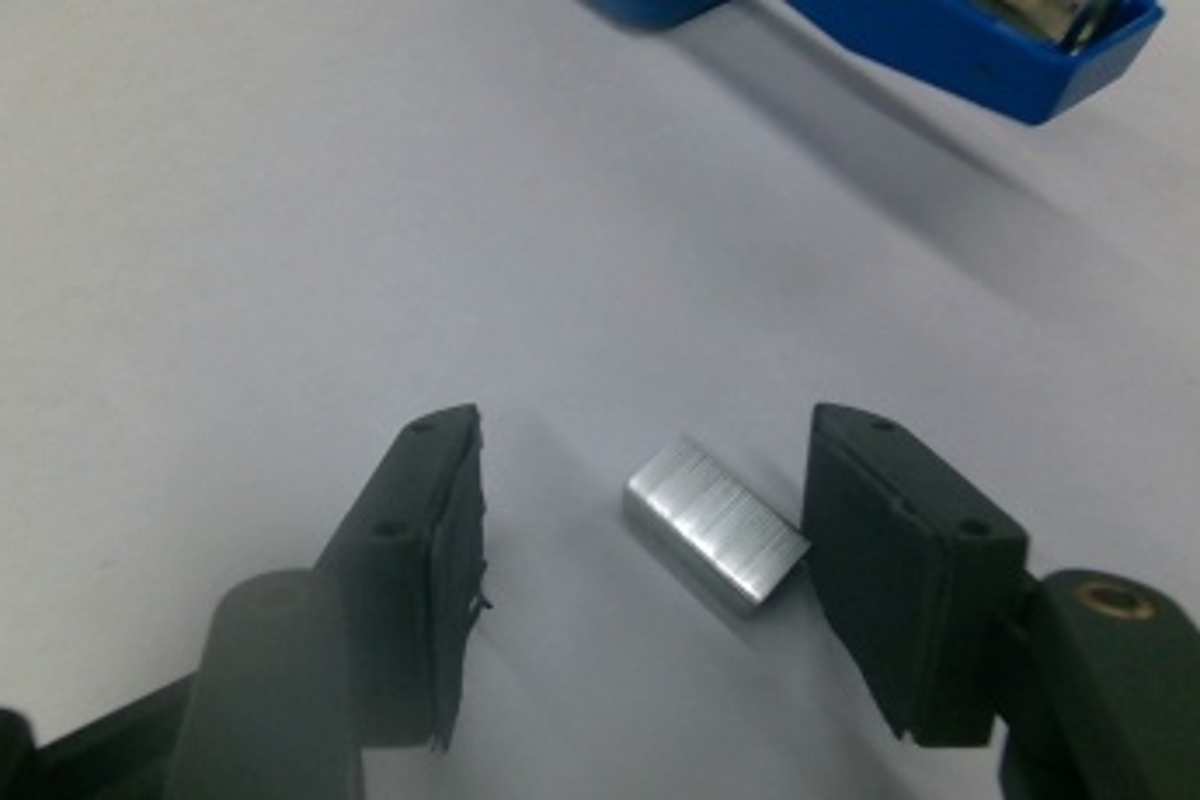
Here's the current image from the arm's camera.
### Edge to edge, how wide is the staple strip located at (711, 523)? [cm] Leave out the unit.
1.5

### So how long's the staple strip located at (711, 523)? [cm] Leave out the unit.
2.5

### Tell me how far into the scene the staple strip located at (711, 523) sits, measured from the camera. [cm] Leave out the unit.
10.8

